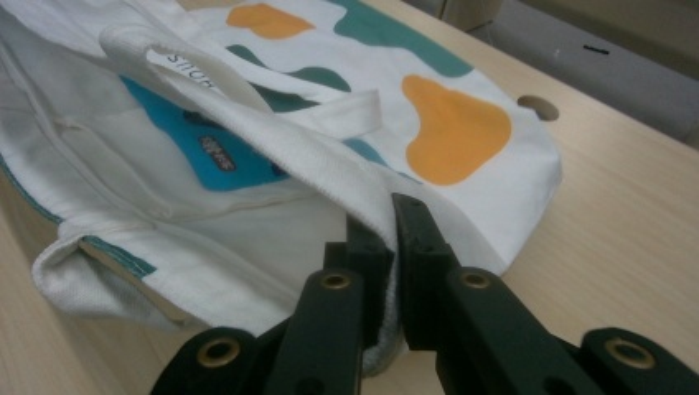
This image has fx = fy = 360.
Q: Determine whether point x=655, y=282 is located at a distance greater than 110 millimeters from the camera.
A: yes
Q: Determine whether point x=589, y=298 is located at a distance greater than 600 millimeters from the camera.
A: no
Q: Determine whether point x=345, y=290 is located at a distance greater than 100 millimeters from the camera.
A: no
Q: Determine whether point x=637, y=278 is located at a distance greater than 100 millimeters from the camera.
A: yes
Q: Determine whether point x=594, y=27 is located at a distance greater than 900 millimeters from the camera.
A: yes
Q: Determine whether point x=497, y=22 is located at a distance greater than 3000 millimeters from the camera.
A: no
